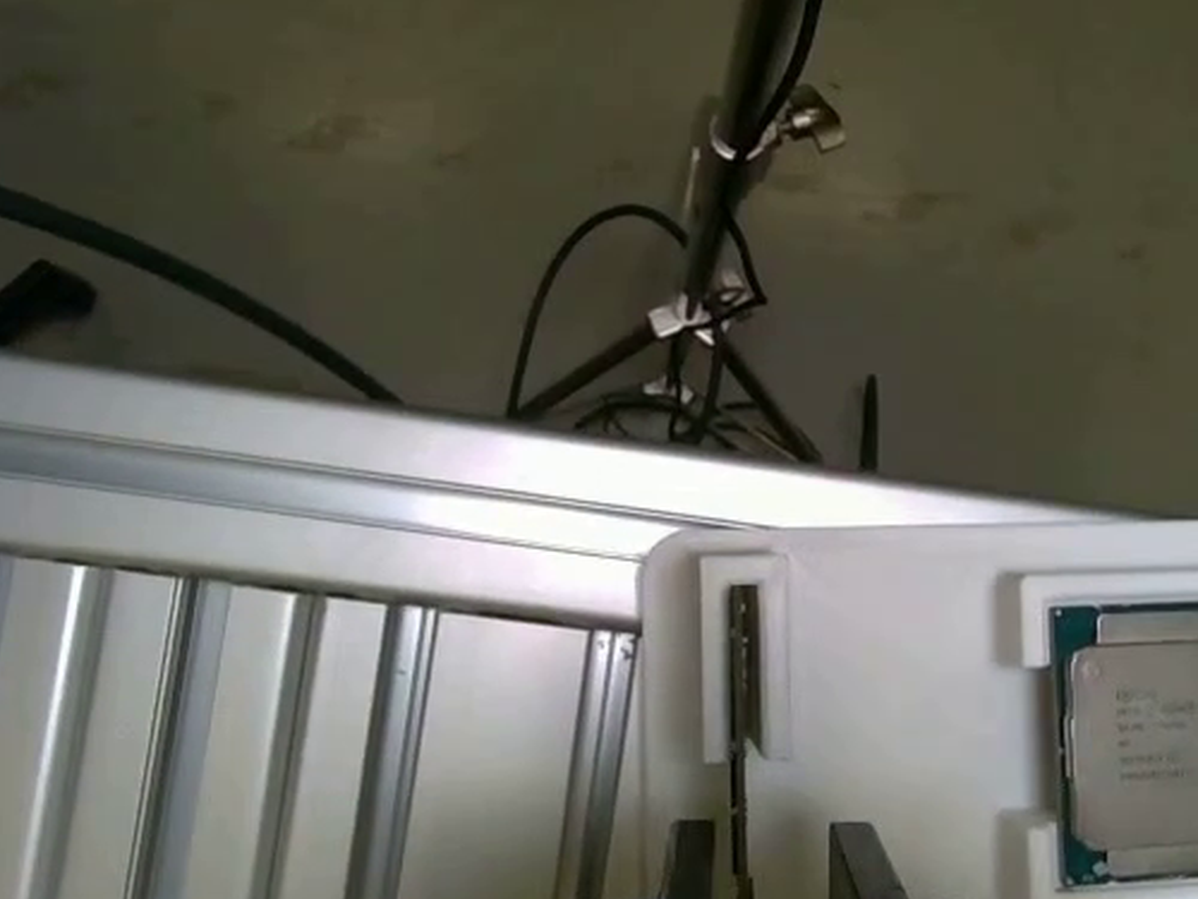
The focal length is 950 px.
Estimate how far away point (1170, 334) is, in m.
1.140
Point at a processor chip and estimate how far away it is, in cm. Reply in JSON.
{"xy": [1170, 698], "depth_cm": 17.6}
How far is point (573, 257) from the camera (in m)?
1.071
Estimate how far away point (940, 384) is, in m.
1.098
